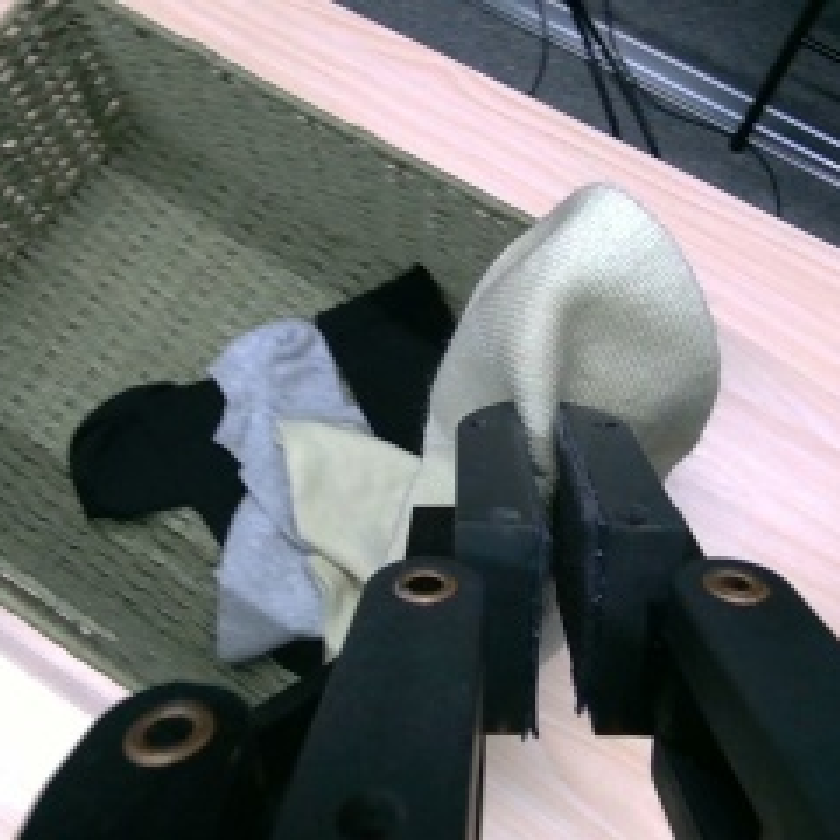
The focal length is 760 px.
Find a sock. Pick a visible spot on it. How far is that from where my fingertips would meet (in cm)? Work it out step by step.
Where the fingertips would meet: at (531, 464), depth ≈ 11.2 cm
Sock: at (148, 463), depth ≈ 41.6 cm
Forward = object depth - fingertip depth = 41.6 - 11.2 = 30.4 cm
Right of the fingertips ≈ -18.6 cm
Down from the fingertips ≈ 1.8 cm
Total distance = √(forward² + right² + down²) = √(30.4² + (-18.6)² + 1.8²) = 35.7 cm
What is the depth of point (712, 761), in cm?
7.0
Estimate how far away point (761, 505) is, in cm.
43.1
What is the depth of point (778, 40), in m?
1.287
